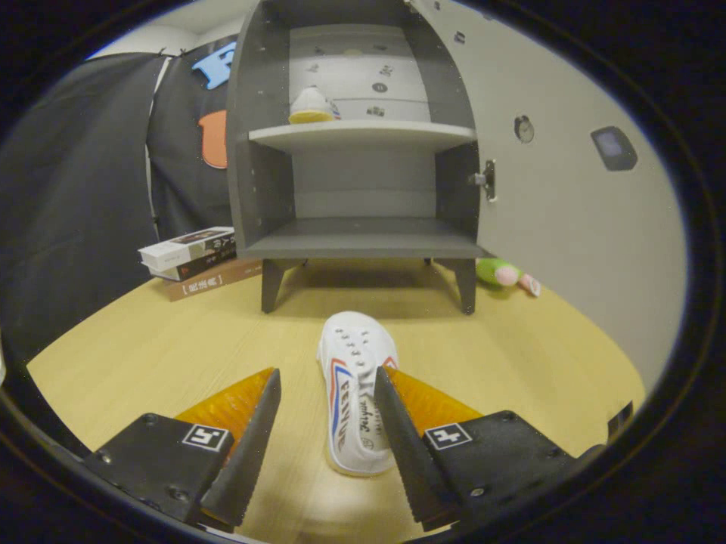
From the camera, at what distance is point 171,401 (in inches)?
6.65

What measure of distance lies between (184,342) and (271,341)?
5.69 inches

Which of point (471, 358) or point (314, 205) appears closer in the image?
point (471, 358)

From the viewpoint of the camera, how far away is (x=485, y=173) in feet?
0.934

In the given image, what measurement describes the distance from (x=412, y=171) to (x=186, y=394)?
2.049ft

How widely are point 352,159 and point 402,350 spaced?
455 mm

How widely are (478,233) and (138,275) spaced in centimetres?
109.0

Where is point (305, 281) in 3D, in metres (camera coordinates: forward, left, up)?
(0.536, 0.129, -0.024)

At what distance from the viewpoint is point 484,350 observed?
309 mm

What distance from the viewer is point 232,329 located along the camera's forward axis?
1.117ft

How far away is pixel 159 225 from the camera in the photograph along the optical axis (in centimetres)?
74.0

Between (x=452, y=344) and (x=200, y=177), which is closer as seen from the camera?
(x=452, y=344)

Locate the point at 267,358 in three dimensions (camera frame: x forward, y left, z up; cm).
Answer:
(28.7, 12.3, -13.3)

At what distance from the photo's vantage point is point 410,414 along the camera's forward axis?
9.3 cm

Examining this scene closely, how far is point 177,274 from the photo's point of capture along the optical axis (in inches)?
16.05

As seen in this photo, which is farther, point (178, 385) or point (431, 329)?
point (431, 329)

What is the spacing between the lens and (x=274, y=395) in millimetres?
115

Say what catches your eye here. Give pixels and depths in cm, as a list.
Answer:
- grey shoe cabinet [360, 242]: 36.3 cm
